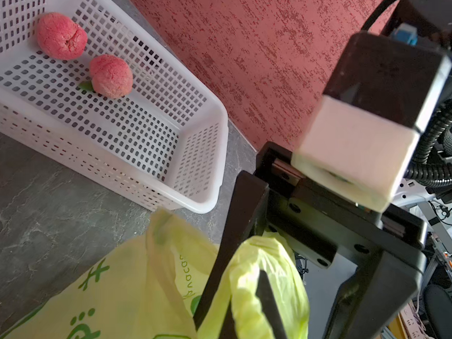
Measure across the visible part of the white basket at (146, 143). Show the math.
Physical size ≈ 25.0 cm
Edges: (34, 148), (111, 1)
Apparent size = √((111 − 34)² + (148 − 1)²) = 166 px
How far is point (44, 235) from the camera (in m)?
0.275
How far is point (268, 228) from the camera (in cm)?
17.7
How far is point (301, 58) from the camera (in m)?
0.688
